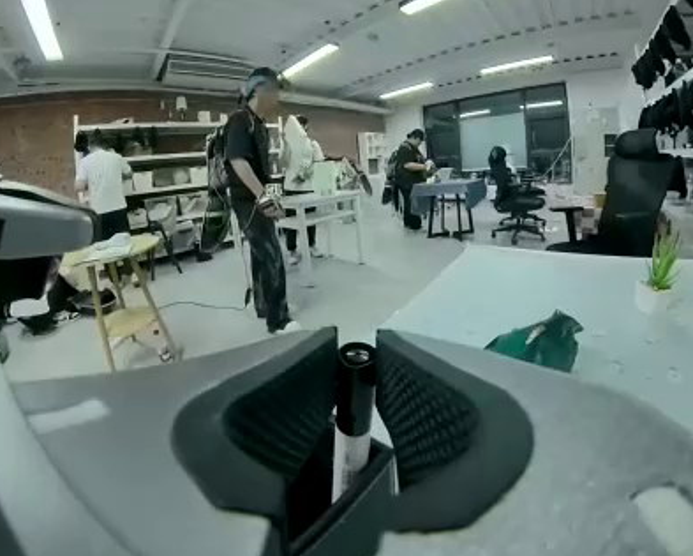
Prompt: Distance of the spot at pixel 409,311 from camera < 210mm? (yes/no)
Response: no

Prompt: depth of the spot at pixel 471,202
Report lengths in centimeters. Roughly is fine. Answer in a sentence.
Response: The distance from the camera to the spot at pixel 471,202 is 282cm.

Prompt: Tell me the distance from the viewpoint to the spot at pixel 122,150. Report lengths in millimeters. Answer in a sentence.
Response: From the lens, the spot at pixel 122,150 is about 2495mm away.

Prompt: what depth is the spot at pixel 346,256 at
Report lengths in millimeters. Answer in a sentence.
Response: Along the camera's viewing axis, the spot at pixel 346,256 is 3030mm out.

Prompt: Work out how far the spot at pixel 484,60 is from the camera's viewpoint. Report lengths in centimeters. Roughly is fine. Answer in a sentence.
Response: In this image, the depth of the spot at pixel 484,60 is roughly 299cm.

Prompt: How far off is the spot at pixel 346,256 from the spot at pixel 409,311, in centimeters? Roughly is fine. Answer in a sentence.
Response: A string stretched from the spot at pixel 409,311 to the spot at pixel 346,256 would measure 259cm.

